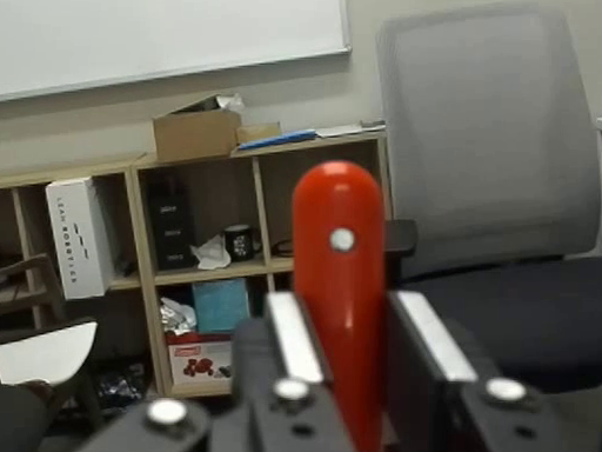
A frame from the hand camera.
Of the spot at (265, 274) and the red handle at (339, 228), which is a longer way from the camera? spot at (265, 274)
What depth does the camera see the spot at (215, 390) at? Give it in m. Number only. 2.91
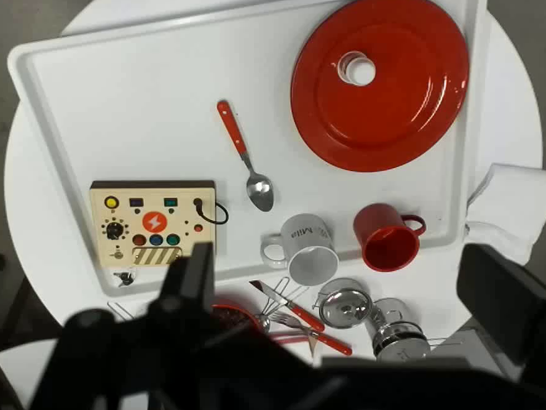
Of the spot at (8, 252) and the tray at (138, 125), which is a longer way from the camera? spot at (8, 252)
What depth does the camera see the spot at (107, 85) at? Give it in m. Number only. 0.64
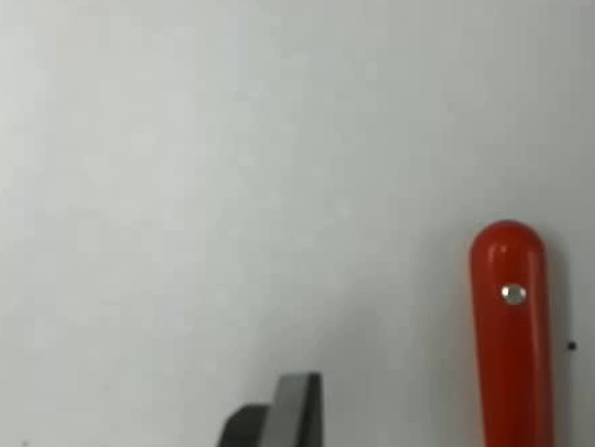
What depth does the camera see the spot at (79, 196) at? Give it in m. Number only. 0.24
